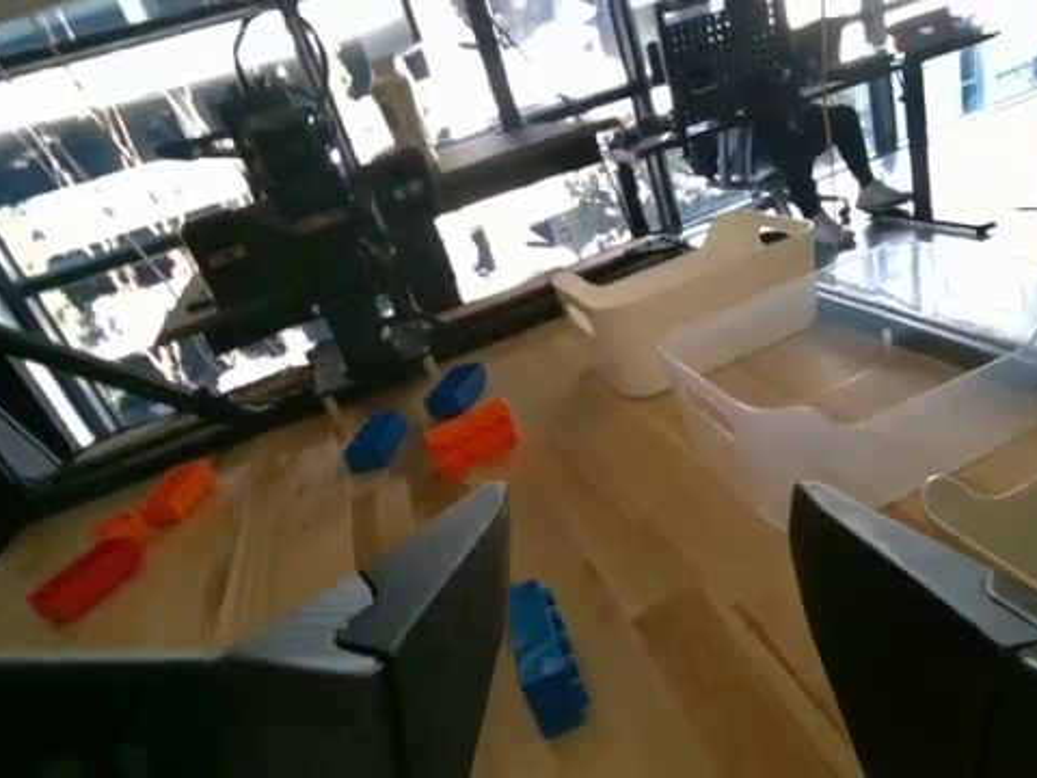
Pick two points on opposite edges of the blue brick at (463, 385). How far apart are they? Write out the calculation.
Physical span ≈ 6.7 cm
Edge pixels: (432, 417), (483, 367)
Span in pixels = √((483 − 432)² + (417 − 367)²) = 71 px
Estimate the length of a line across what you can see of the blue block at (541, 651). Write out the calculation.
Physical span ≈ 6.8 cm
Edge pixels: (519, 584), (567, 729)
Span in pixels = √((567 − 519)² + (729 − 584)²) = 153 px
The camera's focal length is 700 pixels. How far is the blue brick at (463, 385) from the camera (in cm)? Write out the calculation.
Depth = focal length × physical span ÷ span in pixels = 700 × 6.7 ÷ 71 = 66.1 cm
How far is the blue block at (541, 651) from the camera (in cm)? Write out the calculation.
Depth = focal length × physical span ÷ span in pixels = 700 × 6.8 ÷ 153 = 31.1 cm
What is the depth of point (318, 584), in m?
0.442
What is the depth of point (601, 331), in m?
0.533
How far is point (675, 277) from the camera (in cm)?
65.8
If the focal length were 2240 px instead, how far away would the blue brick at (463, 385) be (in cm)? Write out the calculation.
Depth = focal length × physical span ÷ span in pixels = 2240 × 6.7 ÷ 71 = 211.4 cm
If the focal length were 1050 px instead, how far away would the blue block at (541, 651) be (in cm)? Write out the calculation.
Depth = focal length × physical span ÷ span in pixels = 1050 × 6.8 ÷ 153 = 46.7 cm
